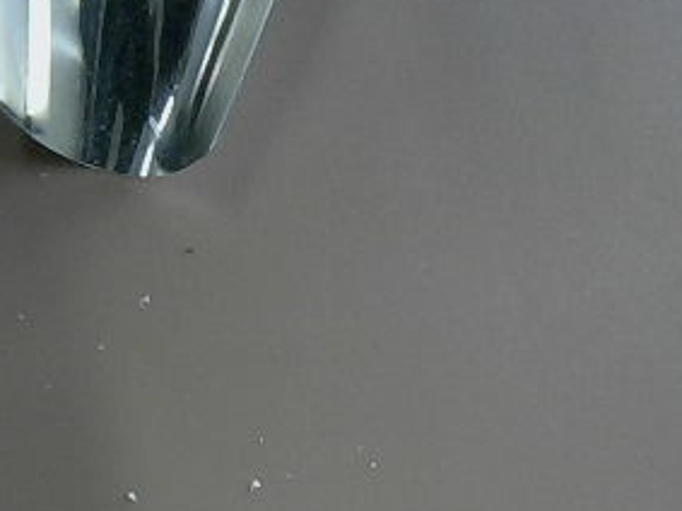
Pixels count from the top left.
How far is the spot at pixel column 259, row 230 from where the picture was taken?
[1] 24cm
[2] 35cm
-> 2
Find the depth of the spot at pixel column 124, row 396.
[1] 35cm
[2] 17cm
-> 1
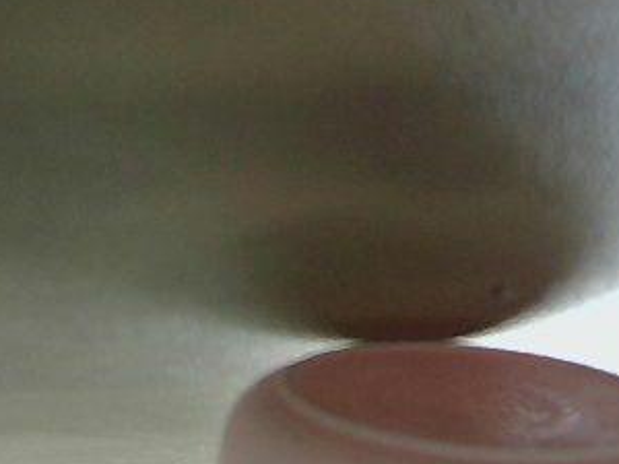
How far is the spot at pixel column 291, row 17 from where the picture was taken?
[1] 4cm
[2] 1cm
[3] 2cm
[4] 3cm
-> 1
Find the depth of the spot at pixel column 438, row 260.
[1] 9cm
[2] 6cm
-> 1
